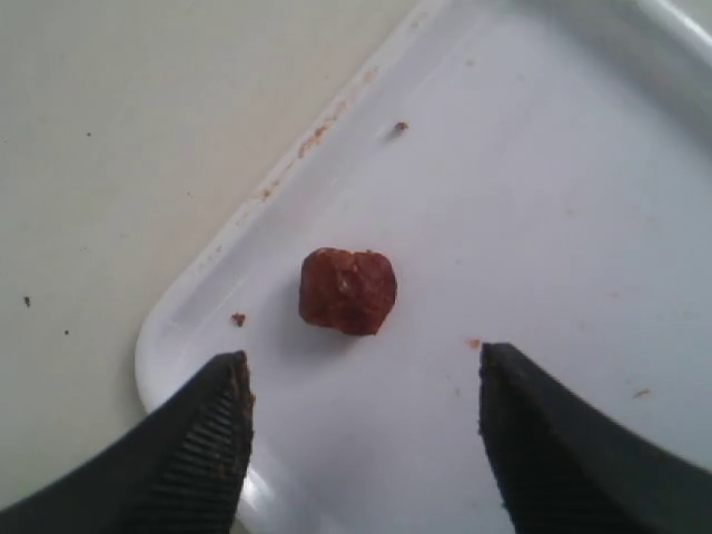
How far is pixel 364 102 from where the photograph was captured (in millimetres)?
169

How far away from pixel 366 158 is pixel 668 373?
0.106 m

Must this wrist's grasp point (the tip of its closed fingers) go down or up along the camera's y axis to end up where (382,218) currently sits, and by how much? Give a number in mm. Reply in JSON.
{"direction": "up", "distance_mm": 39}

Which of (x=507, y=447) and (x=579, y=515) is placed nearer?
(x=579, y=515)

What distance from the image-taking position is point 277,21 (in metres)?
0.179

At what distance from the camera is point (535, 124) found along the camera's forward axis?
0.160 metres

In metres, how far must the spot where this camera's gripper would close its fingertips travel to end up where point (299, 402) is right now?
0.073

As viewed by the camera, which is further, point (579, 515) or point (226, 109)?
point (226, 109)

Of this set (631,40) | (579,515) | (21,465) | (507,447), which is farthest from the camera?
(21,465)

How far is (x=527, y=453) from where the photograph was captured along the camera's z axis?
0.087 metres

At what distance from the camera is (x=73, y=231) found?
20.3cm

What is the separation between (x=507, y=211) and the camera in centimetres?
16.3

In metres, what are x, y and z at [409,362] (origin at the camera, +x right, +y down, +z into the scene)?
(0.018, 0.038, 0.173)

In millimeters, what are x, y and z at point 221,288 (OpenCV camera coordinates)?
(-46, 16, 189)

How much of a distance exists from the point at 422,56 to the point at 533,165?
0.046m

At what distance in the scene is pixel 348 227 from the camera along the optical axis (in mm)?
175

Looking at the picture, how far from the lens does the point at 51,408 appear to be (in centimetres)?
20.9

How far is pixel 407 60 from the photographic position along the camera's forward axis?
0.166 m

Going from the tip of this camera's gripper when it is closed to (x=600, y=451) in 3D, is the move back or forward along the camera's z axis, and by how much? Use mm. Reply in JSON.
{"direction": "back", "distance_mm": 48}

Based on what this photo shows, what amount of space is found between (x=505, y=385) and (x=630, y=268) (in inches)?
3.23

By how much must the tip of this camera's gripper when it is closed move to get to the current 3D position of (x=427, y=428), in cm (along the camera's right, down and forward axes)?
(2.1, 2.7, 5.3)

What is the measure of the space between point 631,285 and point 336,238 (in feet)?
0.287

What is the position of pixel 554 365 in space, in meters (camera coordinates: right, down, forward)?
(0.059, 0.036, 0.162)

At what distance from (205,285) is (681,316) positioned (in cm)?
14.6

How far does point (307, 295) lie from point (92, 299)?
0.091m

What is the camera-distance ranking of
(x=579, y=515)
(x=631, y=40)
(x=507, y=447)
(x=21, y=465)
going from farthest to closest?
(x=21, y=465)
(x=631, y=40)
(x=507, y=447)
(x=579, y=515)

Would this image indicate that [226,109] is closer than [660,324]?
No
